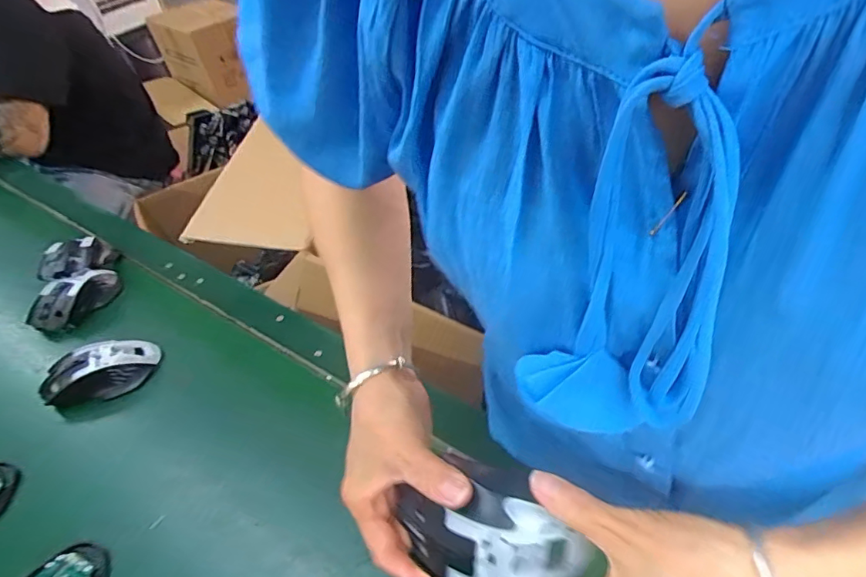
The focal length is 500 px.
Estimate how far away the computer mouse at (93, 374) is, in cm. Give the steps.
Opposite edges: (41, 383), (161, 361)
True size ≈ 13.9 cm
Apparent size = √((161 − 41)² + (383 − 361)²) = 122 px
Distance = focal length × true size / apparent size = 500 × 13.9 / 122 = 57.0 cm
